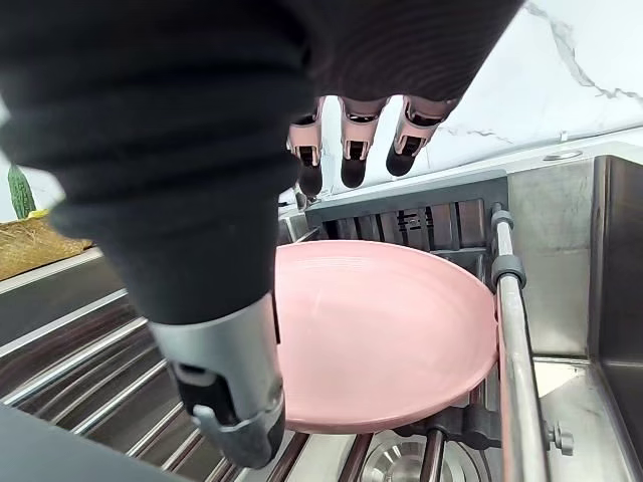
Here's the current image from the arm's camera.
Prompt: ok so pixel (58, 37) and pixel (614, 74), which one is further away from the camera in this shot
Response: pixel (614, 74)

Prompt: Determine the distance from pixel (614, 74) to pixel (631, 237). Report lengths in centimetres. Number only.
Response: 23.7

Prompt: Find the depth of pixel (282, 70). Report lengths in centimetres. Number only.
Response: 5.2

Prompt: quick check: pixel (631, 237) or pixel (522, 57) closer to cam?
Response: pixel (631, 237)

